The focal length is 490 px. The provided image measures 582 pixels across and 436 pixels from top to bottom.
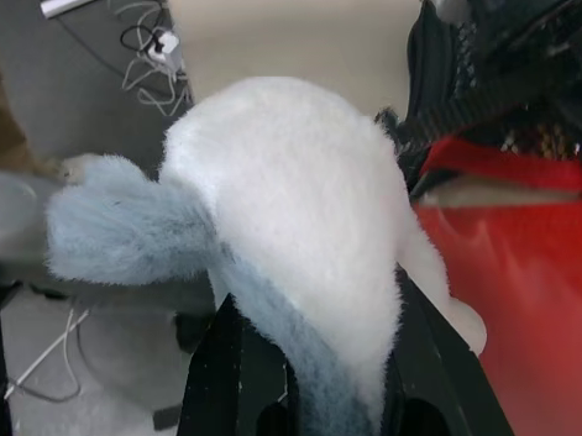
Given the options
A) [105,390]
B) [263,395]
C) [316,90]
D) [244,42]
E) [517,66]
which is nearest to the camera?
[263,395]

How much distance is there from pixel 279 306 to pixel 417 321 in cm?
2.1

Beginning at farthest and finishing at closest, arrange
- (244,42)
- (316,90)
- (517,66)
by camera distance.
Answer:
(244,42)
(517,66)
(316,90)

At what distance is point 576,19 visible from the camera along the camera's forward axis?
0.121 m

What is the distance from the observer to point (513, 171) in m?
0.153

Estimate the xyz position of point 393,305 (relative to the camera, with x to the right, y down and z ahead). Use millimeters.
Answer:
(14, 12, 67)

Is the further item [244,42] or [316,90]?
[244,42]

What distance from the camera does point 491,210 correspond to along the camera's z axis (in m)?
0.156

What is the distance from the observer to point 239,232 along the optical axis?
0.064 m

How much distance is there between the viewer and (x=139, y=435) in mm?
914

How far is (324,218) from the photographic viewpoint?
64mm

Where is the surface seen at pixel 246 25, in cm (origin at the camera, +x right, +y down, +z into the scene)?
(-2.2, -9.3, 23.3)

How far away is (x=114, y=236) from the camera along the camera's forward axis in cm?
6.0

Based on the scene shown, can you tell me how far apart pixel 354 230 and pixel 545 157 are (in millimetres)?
112

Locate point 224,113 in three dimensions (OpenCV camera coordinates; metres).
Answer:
(-0.011, -0.017, 0.077)

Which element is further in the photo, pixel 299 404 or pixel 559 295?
pixel 559 295

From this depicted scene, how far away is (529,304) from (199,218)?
4.50 inches

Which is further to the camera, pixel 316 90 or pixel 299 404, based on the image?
pixel 316 90

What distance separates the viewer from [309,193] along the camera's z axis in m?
0.065

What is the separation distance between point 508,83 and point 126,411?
0.982 m

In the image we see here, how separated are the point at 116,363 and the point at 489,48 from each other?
1009 millimetres

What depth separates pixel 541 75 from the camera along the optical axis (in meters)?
0.134
